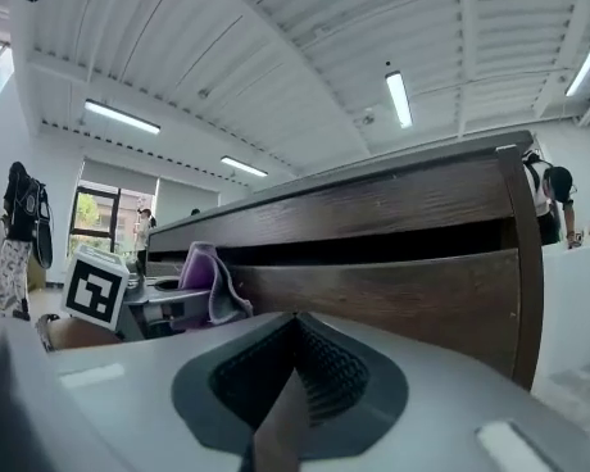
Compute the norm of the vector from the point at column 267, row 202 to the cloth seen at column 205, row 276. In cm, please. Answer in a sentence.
The segment joining the point at column 267, row 202 and the cloth seen at column 205, row 276 has a length of 13.5 cm.
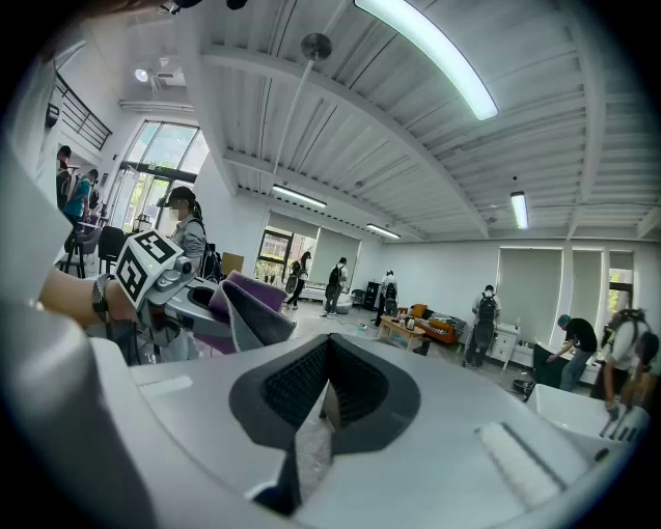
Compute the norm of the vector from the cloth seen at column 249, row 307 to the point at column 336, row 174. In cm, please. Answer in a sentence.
The segment joining the cloth seen at column 249, row 307 and the point at column 336, row 174 has a length of 293.2 cm.
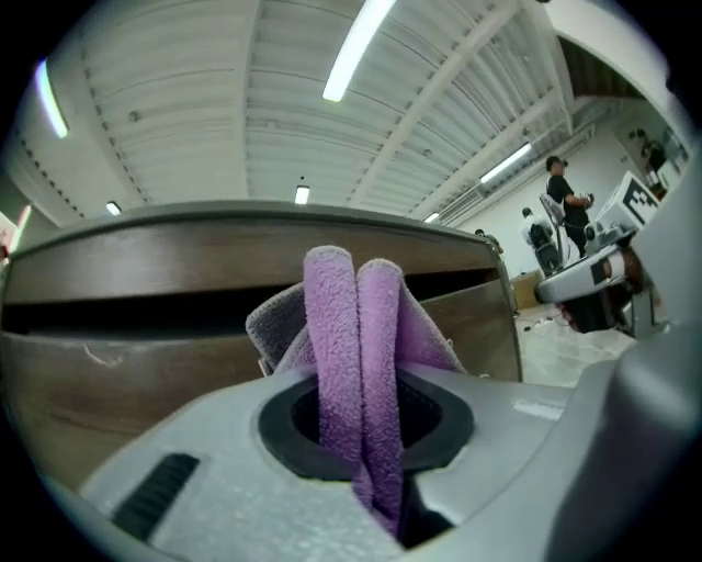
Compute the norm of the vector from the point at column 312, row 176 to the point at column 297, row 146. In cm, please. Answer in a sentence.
The segment joining the point at column 312, row 176 and the point at column 297, row 146 has a length of 58.7 cm.
